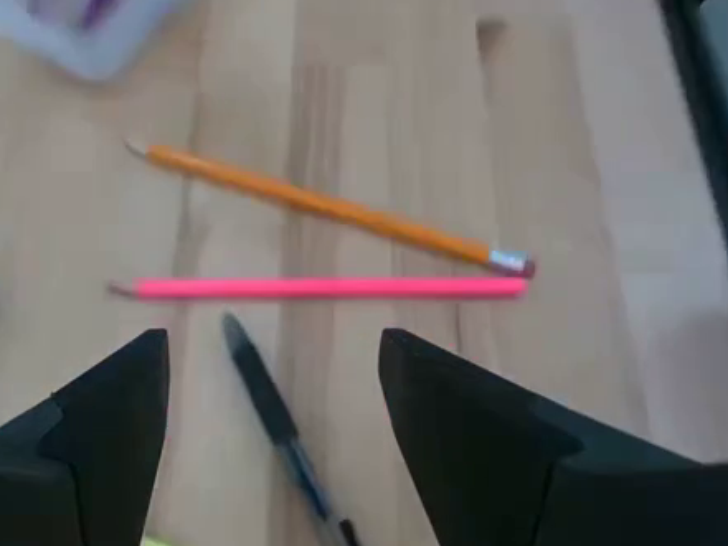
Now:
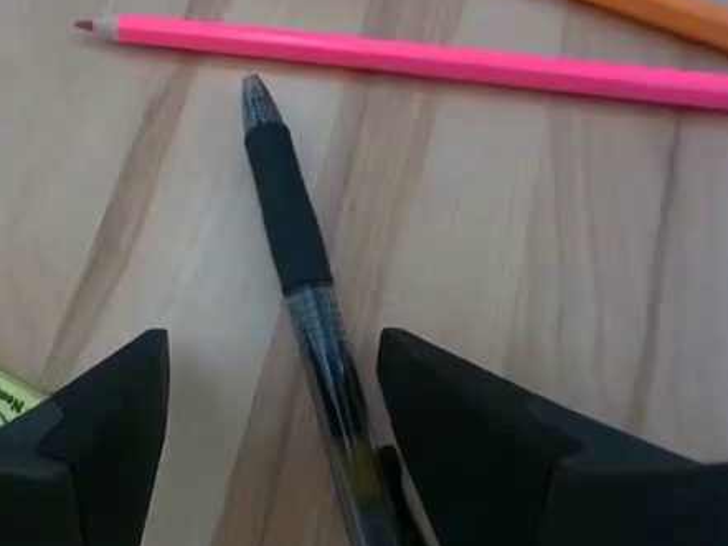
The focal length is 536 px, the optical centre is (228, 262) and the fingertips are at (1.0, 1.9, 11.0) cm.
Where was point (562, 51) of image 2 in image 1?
[394, 269]
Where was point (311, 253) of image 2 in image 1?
[281, 416]
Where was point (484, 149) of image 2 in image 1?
[364, 334]
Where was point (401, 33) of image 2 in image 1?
[305, 267]
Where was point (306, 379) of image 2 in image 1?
[297, 499]
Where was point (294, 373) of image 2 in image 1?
[286, 501]
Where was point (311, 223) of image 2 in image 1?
[277, 398]
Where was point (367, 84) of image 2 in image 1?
[292, 304]
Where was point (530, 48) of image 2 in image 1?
[377, 269]
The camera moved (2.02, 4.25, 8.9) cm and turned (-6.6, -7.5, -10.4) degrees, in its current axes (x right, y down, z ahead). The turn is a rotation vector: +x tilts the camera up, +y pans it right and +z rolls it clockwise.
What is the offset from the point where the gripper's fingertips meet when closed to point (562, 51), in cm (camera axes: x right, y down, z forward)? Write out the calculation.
In image 1: (394, 269)
Lens distortion: small
Without the rotation = (394, 269) rotated by (6.6, 7.5, 10.4) degrees = (476, 244)
Disparity in y = 244 - 51 = 193 px
Pixels from centre = 244 - 262 = -18 px
Depth = (focal length * move down - pixels from centre * move ahead) / disparity = (536 * 4.25 - (-18) * 8.9) / 193 = (2278 - (-160.2)) / 193 = 2438.2 / 193 = 12.6 cm
Right of the camera = (x - centre x) * depth / focal length = (562 - 228) * 12.6 / 536 = 7.9 cm
Down from the camera = (y - centre y) * depth / focal length = (51 - 262) * 12.6 / 536 = -5.0 cm
Offset = (right, down, depth) - fingertips = (7.9, -5.0, 12.6) - (1.0, 1.9, 11.0) = (6.9, -6.9, 1.6) cm
Would the fingertips close on that exact spot? no
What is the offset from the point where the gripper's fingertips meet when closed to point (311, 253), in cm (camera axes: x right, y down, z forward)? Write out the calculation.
In image 1: (281, 416)
Lens distortion: small
Without the rotation = (281, 416) rotated by (6.6, 7.5, 10.4) degrees = (327, 367)
Disparity in y = 367 - 253 = 114 px
Pixels from centre = 367 - 262 = 105 px
Depth = (focal length * move down - pixels from centre * move ahead) / disparity = (536 * 4.25 - 105 * 8.9) / 114 = (2278 - 934.5) / 114 = 1343.5 / 114 = 11.8 cm
Right of the camera = (x - centre x) * depth / focal length = (311 - 228) * 11.8 / 536 = 1.8 cm
Down from the camera = (y - centre y) * depth / focal length = (253 - 262) * 11.8 / 536 = -0.2 cm
Offset = (right, down, depth) - fingertips = (1.8, -0.2, 11.8) - (1.0, 1.9, 11.0) = (0.8, -2.1, 0.8) cm
Would the fingertips close on that exact spot? no
